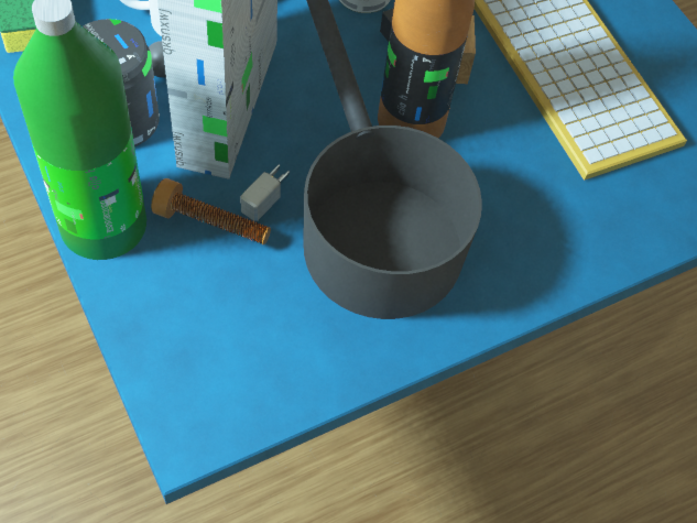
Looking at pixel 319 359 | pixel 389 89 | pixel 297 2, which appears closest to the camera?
pixel 319 359

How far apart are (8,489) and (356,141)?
2.764ft

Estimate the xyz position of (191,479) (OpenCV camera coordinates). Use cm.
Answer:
(-14.2, 19.6, 96.0)

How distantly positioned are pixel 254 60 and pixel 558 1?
39.2cm

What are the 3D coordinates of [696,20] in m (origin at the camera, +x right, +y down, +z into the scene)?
(0.697, -0.483, 2.136)

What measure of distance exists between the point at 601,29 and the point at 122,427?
907 mm

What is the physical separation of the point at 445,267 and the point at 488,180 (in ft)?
0.632

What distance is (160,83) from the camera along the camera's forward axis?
1.184m

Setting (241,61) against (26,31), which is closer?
(241,61)

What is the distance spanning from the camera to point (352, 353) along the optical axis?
1034 millimetres

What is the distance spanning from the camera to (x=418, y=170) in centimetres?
110.3

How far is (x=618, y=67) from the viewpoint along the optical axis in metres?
1.221

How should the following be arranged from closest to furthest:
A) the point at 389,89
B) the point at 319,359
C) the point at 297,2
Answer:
the point at 319,359, the point at 389,89, the point at 297,2

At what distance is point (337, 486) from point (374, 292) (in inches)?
26.32

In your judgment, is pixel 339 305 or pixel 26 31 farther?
pixel 26 31

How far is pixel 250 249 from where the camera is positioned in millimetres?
1085

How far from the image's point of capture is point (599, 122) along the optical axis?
118.1 centimetres

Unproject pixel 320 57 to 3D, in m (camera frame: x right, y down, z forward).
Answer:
(-0.031, -0.233, 1.219)

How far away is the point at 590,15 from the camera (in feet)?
4.130

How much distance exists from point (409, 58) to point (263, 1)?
0.165m

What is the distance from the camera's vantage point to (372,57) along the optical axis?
1.225m

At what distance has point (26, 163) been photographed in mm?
1118

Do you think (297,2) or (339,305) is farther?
(297,2)
